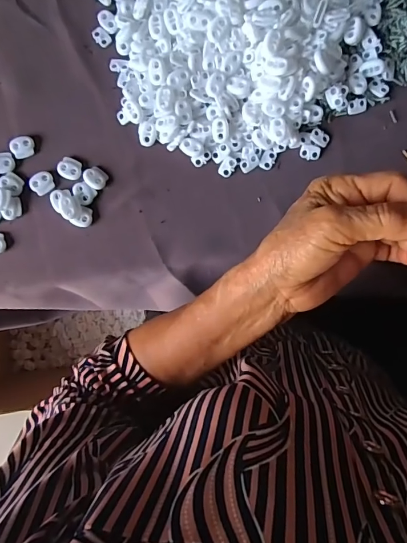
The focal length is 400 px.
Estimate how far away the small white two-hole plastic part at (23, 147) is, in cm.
36.8
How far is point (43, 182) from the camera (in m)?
0.366
